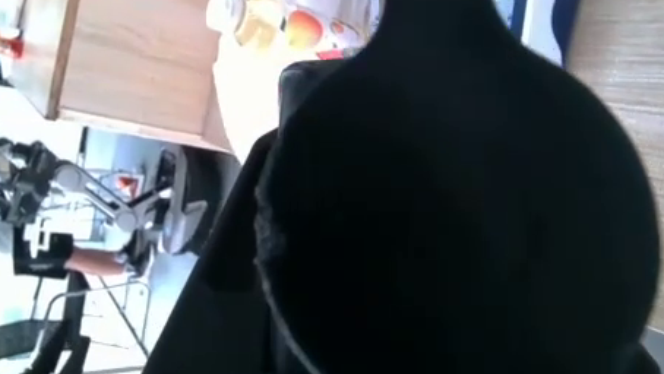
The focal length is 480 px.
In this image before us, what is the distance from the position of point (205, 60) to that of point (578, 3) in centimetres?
68.5

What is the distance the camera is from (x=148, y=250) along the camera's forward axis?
2.955 metres

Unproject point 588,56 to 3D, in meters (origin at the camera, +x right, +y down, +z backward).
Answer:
(0.189, -0.097, -0.352)

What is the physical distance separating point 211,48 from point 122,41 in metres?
0.157

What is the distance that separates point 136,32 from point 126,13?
3.4cm

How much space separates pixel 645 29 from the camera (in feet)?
1.065

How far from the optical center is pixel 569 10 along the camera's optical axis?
351 millimetres

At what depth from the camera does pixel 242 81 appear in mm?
525

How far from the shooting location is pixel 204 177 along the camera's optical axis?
2316 millimetres

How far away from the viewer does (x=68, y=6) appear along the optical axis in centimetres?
74.4

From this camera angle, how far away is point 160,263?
3.190 m

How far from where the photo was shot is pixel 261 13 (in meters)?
0.465

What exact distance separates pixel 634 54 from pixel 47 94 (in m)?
0.808

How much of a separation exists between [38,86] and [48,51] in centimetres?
6.9

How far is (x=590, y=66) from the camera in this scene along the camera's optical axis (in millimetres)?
351

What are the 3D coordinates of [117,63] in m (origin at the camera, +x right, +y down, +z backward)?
(-0.370, -0.214, -0.804)

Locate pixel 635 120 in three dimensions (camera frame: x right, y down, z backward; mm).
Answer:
(204, -45, -323)
